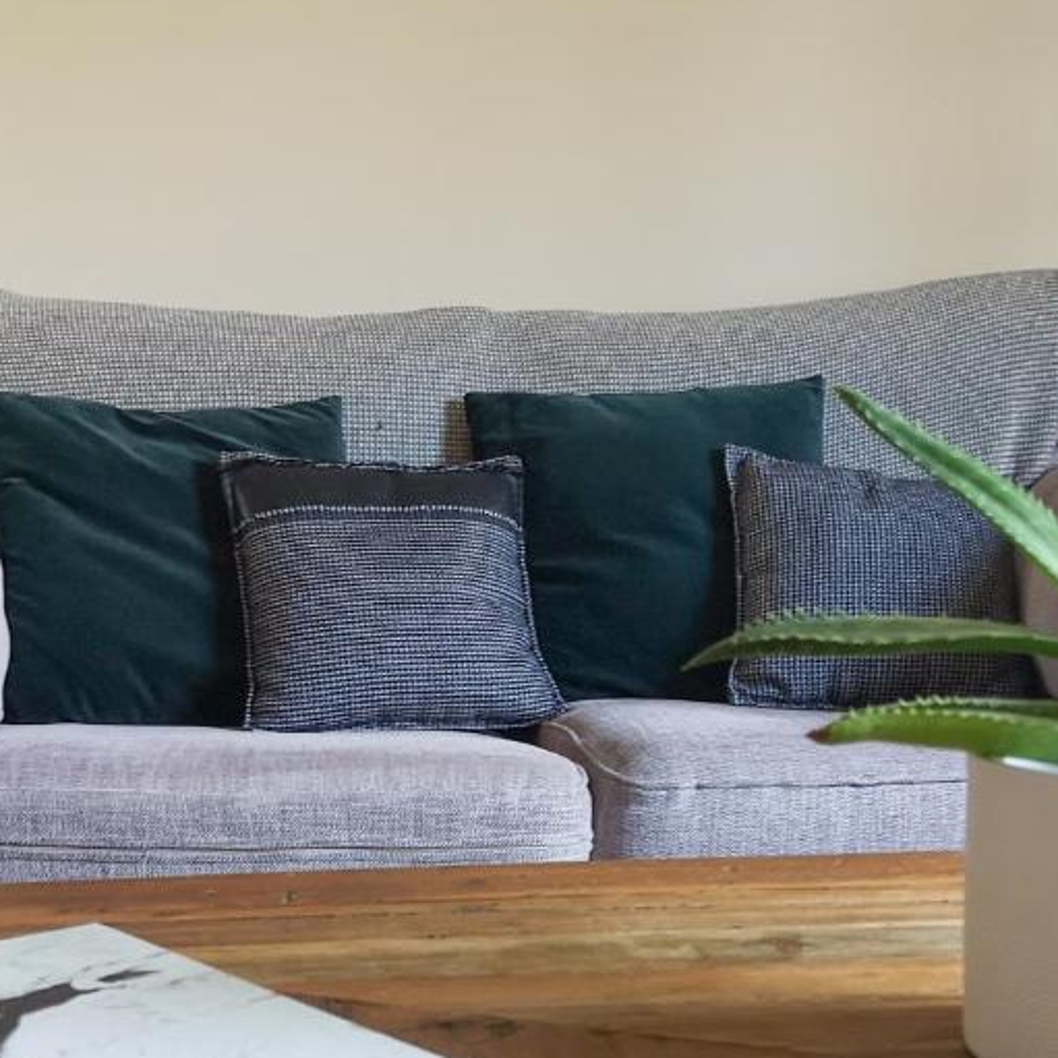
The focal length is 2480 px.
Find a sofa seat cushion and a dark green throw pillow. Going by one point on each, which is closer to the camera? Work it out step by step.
Sofa seat cushion: at (201, 802), depth ≈ 230.6 cm
Dark green throw pillow: at (125, 553), depth ≈ 274.5 cm
Comparison: 230.6 < 274.5
Closer: sofa seat cushion
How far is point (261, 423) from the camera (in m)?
2.846
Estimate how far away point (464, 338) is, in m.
2.995
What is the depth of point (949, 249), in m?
3.330
